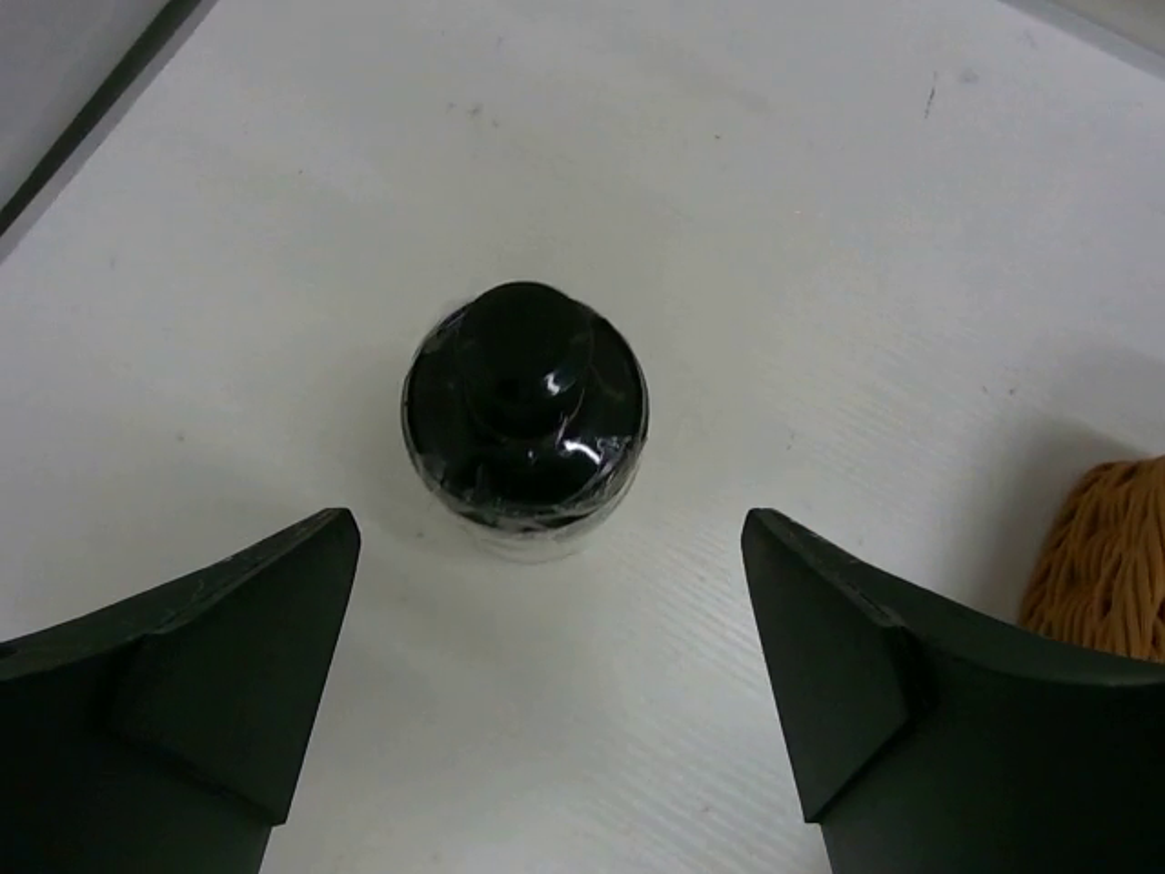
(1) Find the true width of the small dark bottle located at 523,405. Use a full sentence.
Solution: For the small dark bottle located at 523,405, the width is 5.6 cm.
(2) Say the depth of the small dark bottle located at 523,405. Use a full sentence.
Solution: From the viewpoint of this photo, the small dark bottle located at 523,405 is 13.5 cm away.
